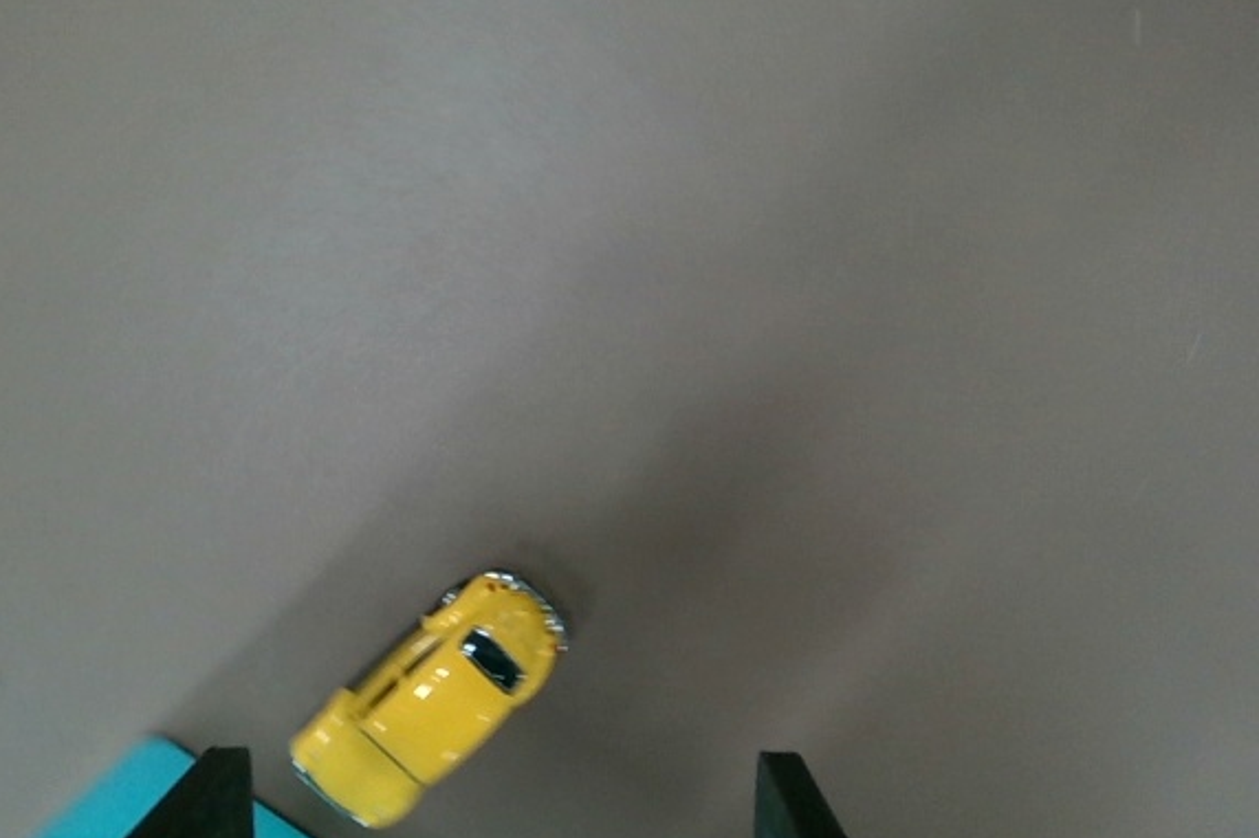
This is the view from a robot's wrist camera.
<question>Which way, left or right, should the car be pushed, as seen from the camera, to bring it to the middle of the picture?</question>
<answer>Right</answer>
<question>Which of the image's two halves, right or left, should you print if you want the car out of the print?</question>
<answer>Right</answer>
